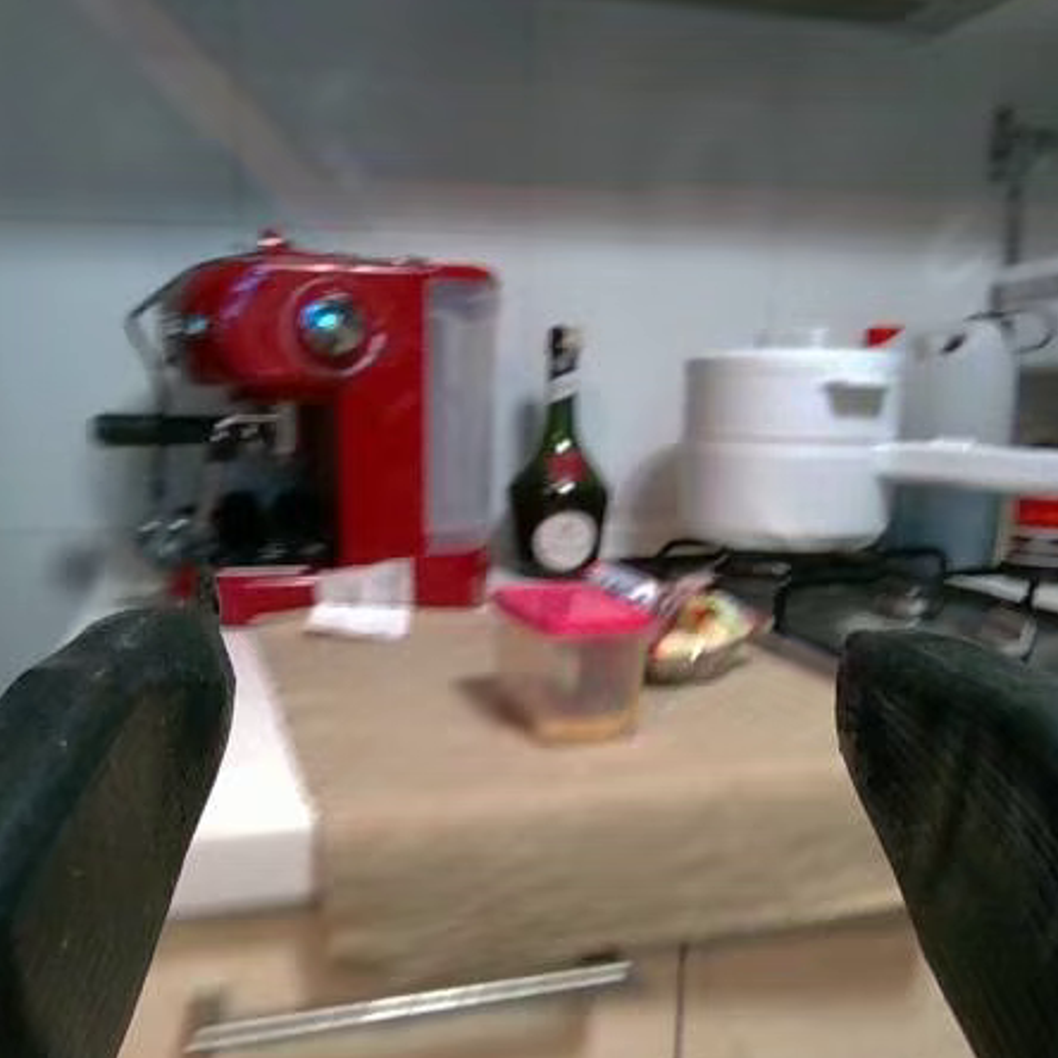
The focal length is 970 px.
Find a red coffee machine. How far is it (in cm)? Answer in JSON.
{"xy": [349, 365], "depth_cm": 73.1}
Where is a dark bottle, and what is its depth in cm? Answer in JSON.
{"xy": [556, 492], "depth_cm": 90.7}
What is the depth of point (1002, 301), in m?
1.106
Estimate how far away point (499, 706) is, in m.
0.551
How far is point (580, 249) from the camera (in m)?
0.985
